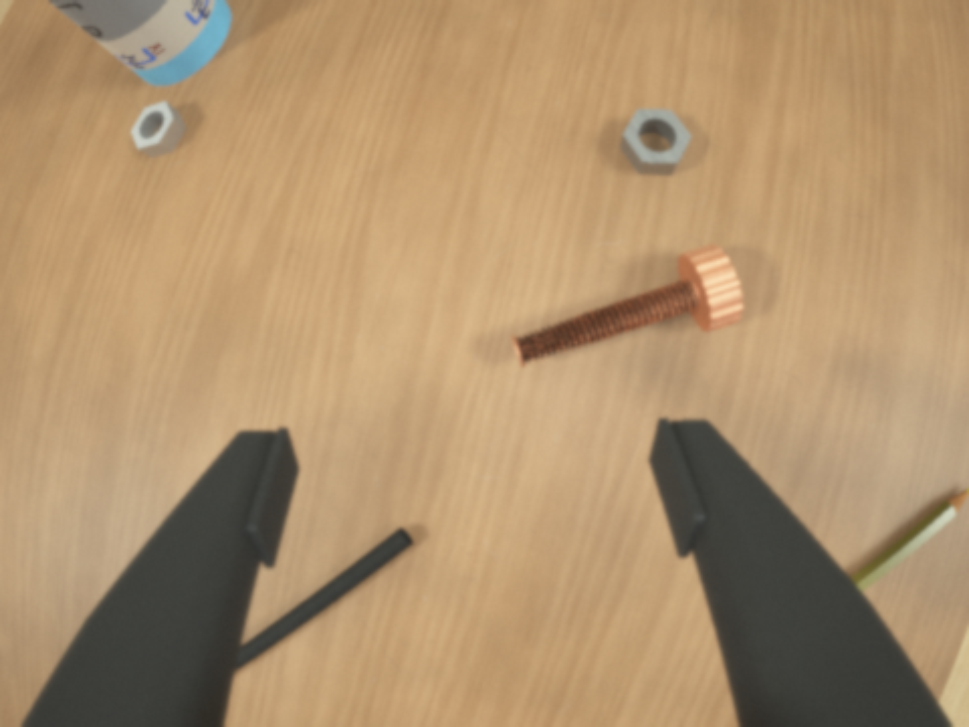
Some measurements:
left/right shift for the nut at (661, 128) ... right by 63 millimeters
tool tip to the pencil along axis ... 10 millimeters
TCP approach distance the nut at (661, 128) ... 111 millimeters
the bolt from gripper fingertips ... 90 millimeters
